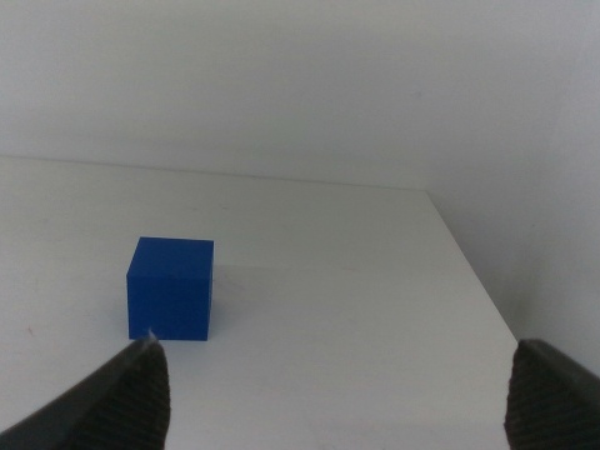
depth from camera for pixel (386,63)
Report lengths in centimeters.
=> 60.1 cm
Distance between pixel (519,294) and pixel (386,63) please
Report lengths in centimeters.
=> 32.8 cm
How far is pixel (263,191) from where the picture was taken? Report lengths in centimeters.
=> 62.7 cm
